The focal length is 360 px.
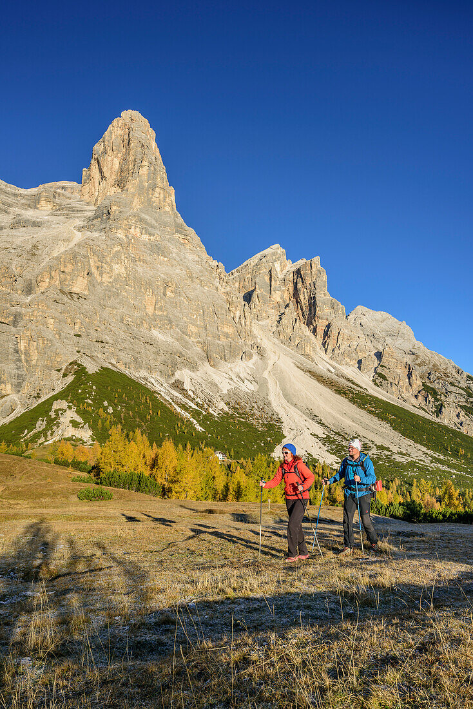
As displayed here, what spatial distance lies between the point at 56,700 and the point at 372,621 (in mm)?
3789

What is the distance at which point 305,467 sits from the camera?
10.3m

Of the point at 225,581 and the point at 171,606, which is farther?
the point at 225,581

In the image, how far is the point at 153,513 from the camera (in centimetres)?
2044

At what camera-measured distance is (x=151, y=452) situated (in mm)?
58656

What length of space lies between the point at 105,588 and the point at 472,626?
6.27 meters

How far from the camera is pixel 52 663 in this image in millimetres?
4172

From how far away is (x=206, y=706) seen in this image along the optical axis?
3158 millimetres

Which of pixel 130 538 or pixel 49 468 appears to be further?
pixel 49 468

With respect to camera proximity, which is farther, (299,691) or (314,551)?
(314,551)

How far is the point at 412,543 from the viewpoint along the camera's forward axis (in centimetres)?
1186

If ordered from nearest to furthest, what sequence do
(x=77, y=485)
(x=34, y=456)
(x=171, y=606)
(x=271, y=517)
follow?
(x=171, y=606)
(x=271, y=517)
(x=77, y=485)
(x=34, y=456)

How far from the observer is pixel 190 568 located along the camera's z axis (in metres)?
8.48

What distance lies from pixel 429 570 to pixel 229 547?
5.84 meters

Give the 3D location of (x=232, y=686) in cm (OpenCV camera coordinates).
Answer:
(-3, 316, 342)

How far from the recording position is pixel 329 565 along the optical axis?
862cm

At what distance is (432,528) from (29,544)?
664 inches

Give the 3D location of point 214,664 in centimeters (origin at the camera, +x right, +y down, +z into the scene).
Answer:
(-24, 333, 385)

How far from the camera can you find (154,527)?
14.9m

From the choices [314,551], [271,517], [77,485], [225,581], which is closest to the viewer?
[225,581]

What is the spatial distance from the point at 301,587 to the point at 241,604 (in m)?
1.44

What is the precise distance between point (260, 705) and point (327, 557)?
742 centimetres

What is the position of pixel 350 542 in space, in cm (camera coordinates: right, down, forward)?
(344, 568, 1087)
